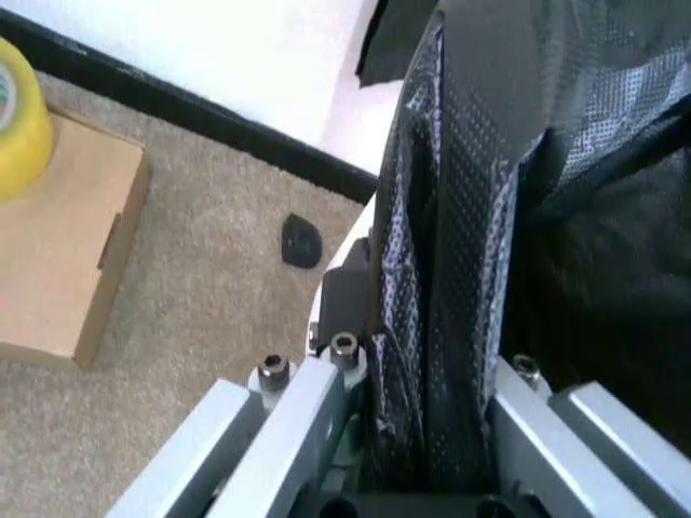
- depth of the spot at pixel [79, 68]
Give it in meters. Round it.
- 0.41 m
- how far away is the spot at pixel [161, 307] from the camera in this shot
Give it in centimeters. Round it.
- 40 cm
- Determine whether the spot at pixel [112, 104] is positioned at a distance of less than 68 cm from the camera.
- yes
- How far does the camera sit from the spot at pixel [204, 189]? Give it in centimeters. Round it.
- 46 cm
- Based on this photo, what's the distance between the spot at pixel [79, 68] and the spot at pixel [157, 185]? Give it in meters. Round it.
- 0.13 m
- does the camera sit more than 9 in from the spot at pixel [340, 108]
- yes
